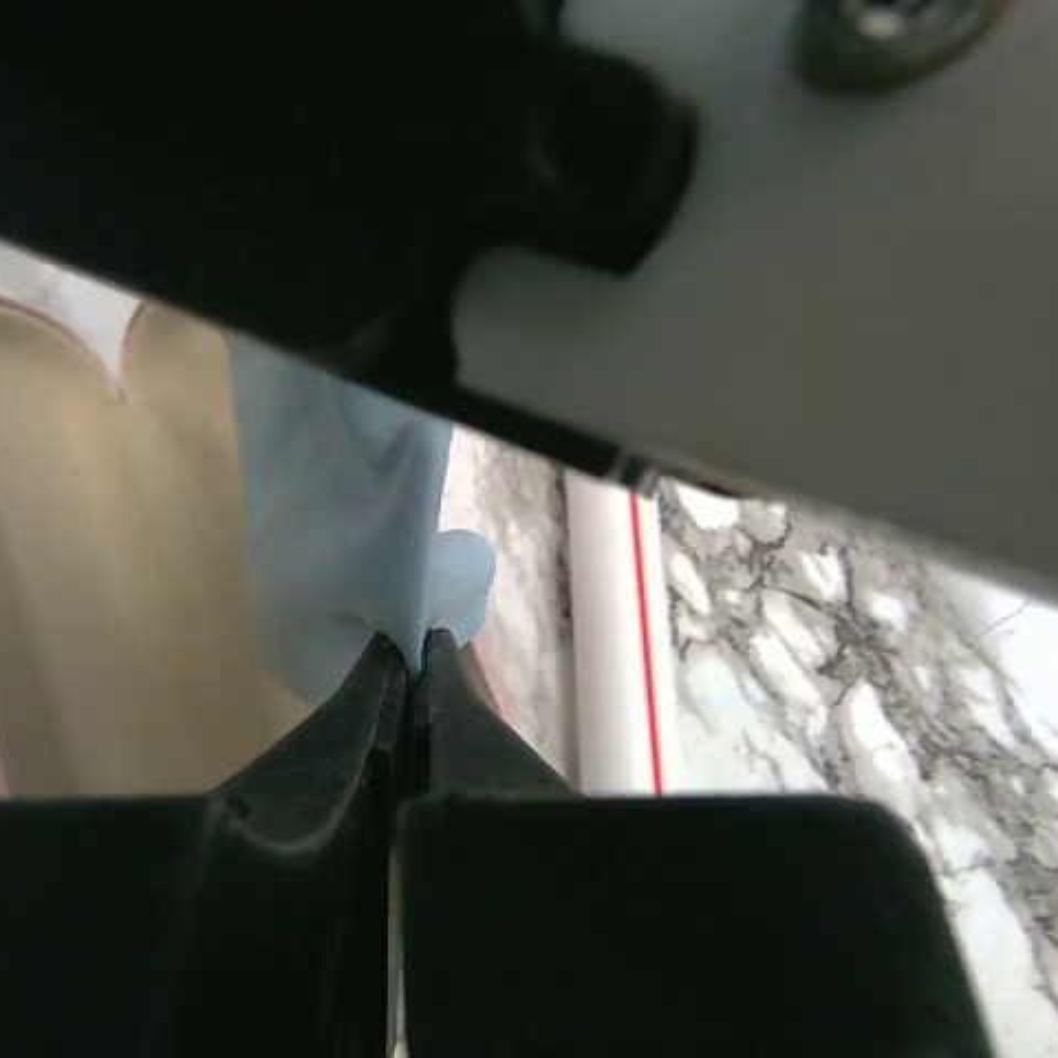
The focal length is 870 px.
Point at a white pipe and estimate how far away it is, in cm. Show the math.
Location: (629, 726)
Edges: (575, 634), (669, 630)
Size in pixels = √((669 − 575)² + (634 − 630)²) = 94 px
Physical size ≈ 2.4 cm
Depth = focal length × physical size ÷ size in pixels = 870 × 2.4 ÷ 94 = 22.2 cm
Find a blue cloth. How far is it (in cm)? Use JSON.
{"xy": [353, 560], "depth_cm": 13.5}
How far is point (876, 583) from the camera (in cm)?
28.2
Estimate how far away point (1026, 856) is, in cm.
25.3
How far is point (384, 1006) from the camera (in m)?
0.072
